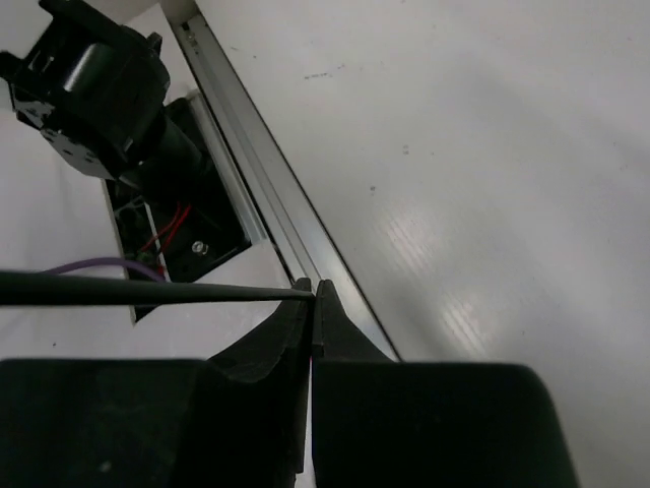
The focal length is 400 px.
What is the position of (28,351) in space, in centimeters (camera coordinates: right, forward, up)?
(-26.1, 33.7, -9.4)

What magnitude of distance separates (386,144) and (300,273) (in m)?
0.122

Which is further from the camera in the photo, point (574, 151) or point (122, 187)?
point (122, 187)

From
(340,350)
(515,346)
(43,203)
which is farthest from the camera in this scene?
(43,203)

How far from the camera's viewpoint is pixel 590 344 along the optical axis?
0.217 m

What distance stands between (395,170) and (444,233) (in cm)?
6.5

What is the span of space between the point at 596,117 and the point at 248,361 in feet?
0.976

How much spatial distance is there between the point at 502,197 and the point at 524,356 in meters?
0.104

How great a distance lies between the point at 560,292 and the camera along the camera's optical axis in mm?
233

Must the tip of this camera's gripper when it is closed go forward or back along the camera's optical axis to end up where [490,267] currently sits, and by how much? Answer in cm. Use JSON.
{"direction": "forward", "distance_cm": 10.2}

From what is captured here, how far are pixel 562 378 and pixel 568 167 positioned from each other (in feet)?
0.448

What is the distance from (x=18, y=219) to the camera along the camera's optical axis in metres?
0.417

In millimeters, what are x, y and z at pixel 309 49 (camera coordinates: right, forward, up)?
(-24, 391, 189)

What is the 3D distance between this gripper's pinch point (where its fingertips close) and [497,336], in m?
0.137

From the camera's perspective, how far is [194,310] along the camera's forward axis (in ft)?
0.982

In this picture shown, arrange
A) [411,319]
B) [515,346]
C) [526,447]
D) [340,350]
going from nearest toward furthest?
[526,447] → [340,350] → [515,346] → [411,319]

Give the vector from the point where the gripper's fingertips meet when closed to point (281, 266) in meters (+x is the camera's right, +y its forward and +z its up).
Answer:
(-0.032, 0.143, 0.000)

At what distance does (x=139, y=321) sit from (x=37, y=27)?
0.670 ft

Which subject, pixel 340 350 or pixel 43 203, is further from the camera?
pixel 43 203

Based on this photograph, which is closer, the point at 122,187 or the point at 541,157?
the point at 541,157

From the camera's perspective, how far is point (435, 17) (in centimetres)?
35.8

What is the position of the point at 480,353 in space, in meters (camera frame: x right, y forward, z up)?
(0.086, 0.232, -0.065)

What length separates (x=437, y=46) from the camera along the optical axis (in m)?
0.343

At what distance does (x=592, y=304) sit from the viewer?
0.737ft

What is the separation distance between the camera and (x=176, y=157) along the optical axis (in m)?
0.313

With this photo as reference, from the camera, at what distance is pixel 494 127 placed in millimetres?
292

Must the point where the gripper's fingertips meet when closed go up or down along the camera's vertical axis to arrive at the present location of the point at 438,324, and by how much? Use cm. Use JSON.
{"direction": "down", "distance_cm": 3.3}
